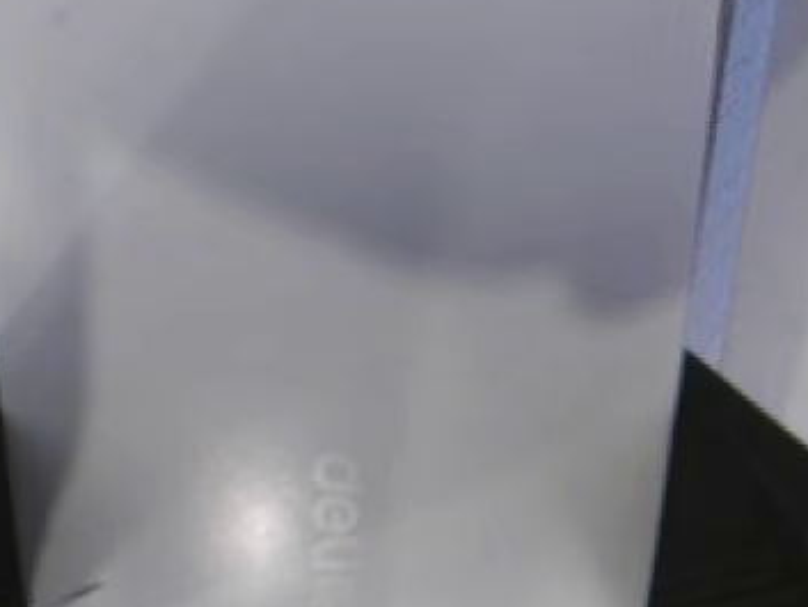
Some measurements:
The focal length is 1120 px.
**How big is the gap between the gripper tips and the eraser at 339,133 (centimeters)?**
4.3 centimeters

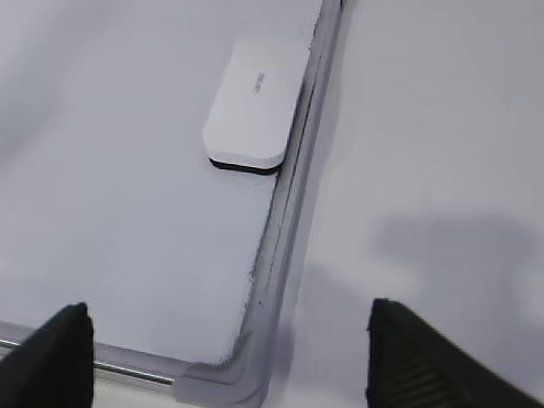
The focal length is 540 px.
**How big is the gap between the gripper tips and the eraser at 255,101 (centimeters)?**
30.3 centimeters

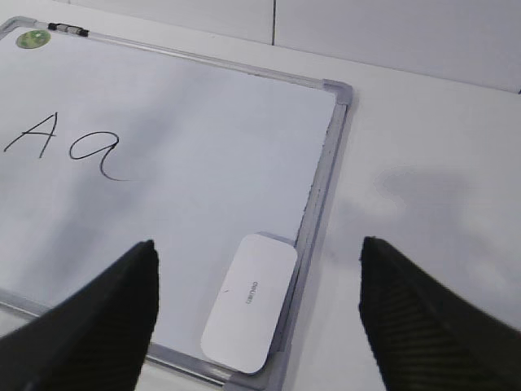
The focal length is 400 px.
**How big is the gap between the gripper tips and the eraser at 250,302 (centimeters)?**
27.6 centimeters

